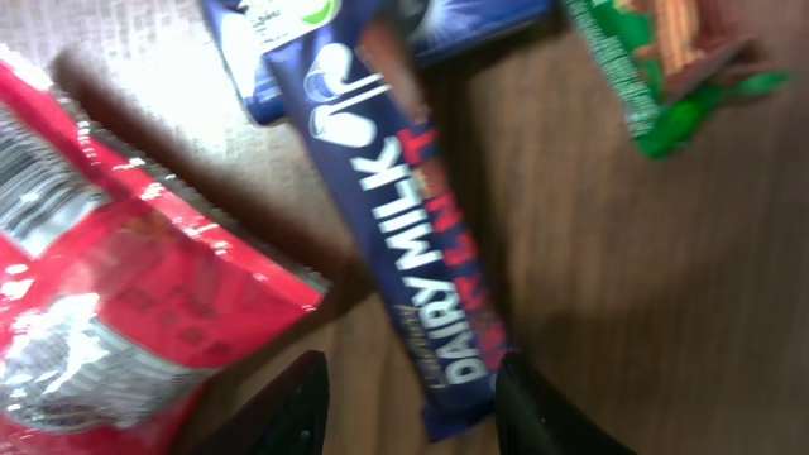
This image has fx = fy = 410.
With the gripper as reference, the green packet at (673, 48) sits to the right.
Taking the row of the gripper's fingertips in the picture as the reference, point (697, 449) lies below it.
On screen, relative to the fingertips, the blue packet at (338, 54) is higher.
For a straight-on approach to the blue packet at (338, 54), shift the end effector 0.013 meters left and 0.067 meters up.
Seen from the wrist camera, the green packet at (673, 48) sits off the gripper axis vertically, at 0.068 meters up.
